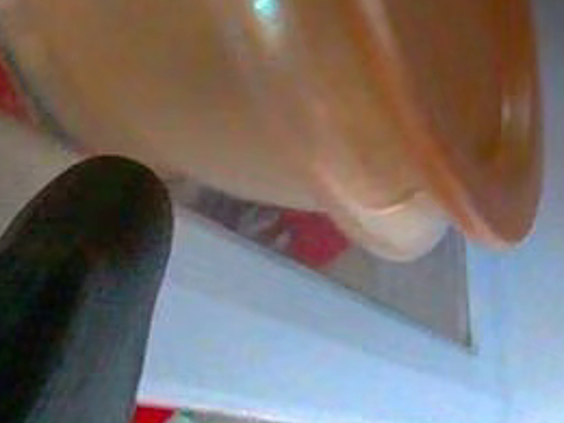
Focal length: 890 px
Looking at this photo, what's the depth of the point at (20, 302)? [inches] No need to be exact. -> 3in.
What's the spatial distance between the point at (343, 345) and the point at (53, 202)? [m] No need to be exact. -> 0.10m.
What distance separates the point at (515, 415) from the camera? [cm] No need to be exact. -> 34cm.
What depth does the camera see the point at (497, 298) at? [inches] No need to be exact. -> 13in.
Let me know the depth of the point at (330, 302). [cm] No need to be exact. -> 18cm.
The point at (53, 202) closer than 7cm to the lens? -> No.
